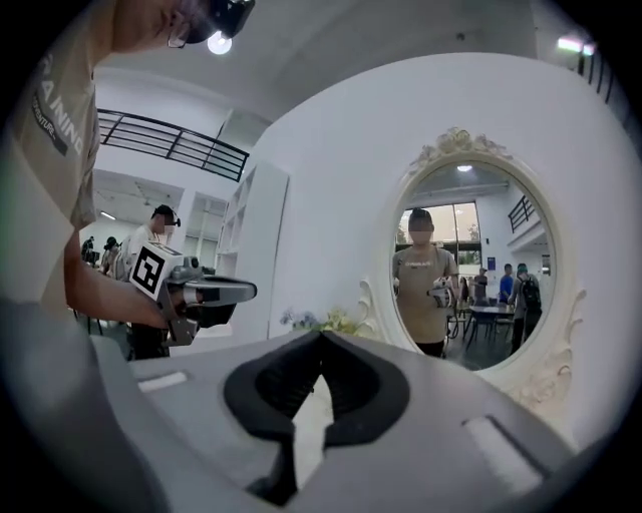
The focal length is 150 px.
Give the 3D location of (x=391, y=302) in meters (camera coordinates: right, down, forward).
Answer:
(0.199, 0.136, 0.406)

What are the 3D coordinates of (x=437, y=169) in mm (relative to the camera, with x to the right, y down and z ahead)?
(360, -266, 371)

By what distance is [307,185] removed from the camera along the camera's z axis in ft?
2.959

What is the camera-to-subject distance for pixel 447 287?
1.121ft

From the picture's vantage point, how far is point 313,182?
85.9cm

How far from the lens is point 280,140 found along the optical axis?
1590 millimetres

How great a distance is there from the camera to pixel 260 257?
0.956m

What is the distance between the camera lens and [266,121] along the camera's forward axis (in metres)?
3.423

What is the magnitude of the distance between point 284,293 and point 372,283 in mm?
586

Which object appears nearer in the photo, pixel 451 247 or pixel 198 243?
pixel 451 247

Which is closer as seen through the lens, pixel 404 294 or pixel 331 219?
pixel 404 294

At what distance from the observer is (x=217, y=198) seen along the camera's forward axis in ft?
9.779

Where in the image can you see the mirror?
[465,281]

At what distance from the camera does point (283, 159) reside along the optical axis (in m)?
1.325

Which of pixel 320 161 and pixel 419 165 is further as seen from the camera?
pixel 320 161

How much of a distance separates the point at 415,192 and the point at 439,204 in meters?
0.084

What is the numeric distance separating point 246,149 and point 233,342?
437.4 centimetres

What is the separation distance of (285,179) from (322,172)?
433mm
